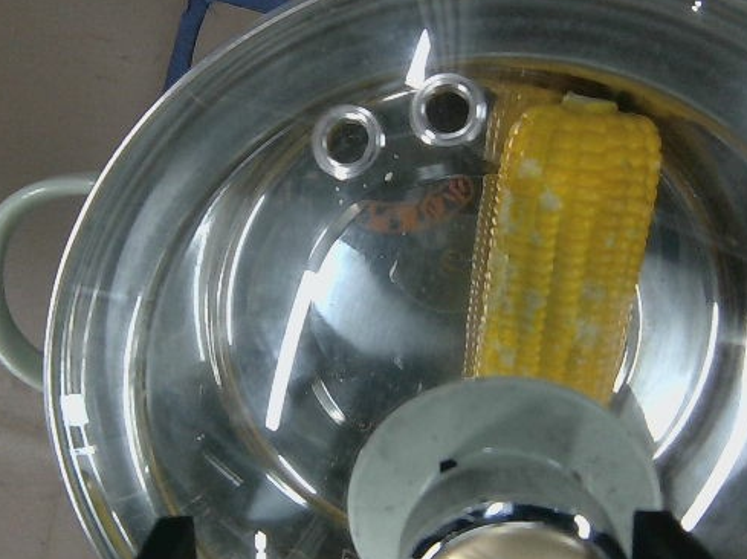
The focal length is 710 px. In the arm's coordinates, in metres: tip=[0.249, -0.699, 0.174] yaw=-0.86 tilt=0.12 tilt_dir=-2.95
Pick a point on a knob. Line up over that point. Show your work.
Knob: at (504, 516)
Spot straight below the gripper: (406, 527)
Offset right in the image ≈ 0.019 m
Offset up in the image ≈ 0.014 m
Image right, in the arm's axes = (cos(yaw), sin(yaw)) = (cos(-0.86), sin(-0.86)) = (0.652, -0.758)
Image up, in the arm's axes = (-sin(yaw), cos(yaw)) = (0.758, 0.652)
Move = offset right × image right + offset up × image up = 0.019 × (0.652, -0.758) + 0.014 × (0.758, 0.652) = (0.023, -0.005) m
Goal = tip + move = (0.249, -0.699) + (0.023, -0.005) = (0.272, -0.704) m
Length of the move = √(0.023² + (-0.005)²) = 0.024 m
Lined up to begin with (within 0.02 m)? 0.024 ≥ 0.02, so no
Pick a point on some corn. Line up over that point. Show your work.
Corn: at (564, 255)
Spot straight below the gripper: (406, 527)
Offset right in the image ≈ 0.049 m
Offset up in the image ≈ 0.048 m
Image right, in the arm's axes = (cos(yaw), sin(yaw)) = (cos(-0.86), sin(-0.86)) = (0.652, -0.758)
Image up, in the arm's axes = (-sin(yaw), cos(yaw)) = (0.758, 0.652)
Move = offset right × image right + offset up × image up = 0.049 × (0.652, -0.758) + 0.048 × (0.758, 0.652) = (0.068, -0.006) m
Goal = tip + move = (0.249, -0.699) + (0.068, -0.006) = (0.317, -0.705) m
Length of the move = √(0.068² + (-0.006)²) = 0.068 m
Lined up to begin with (within 0.02 m)? 0.068 ≥ 0.02, so no
